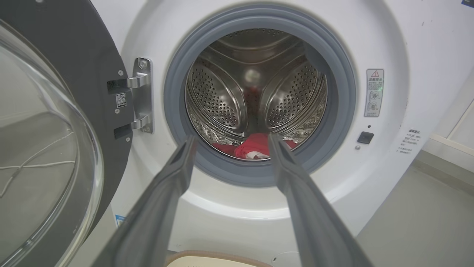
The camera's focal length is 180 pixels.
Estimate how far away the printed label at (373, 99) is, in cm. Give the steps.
True size ≈ 8.1 cm
Edge pixels: (373, 116), (375, 69)
Size in the image = √((375 - 373)² + (116 - 69)²) = 47 px
Depth = focal length × true size / size in the image = 180 × 8.1 / 47 = 31.0 cm
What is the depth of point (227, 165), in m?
0.430
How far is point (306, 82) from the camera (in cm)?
69.0
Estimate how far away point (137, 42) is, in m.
0.294
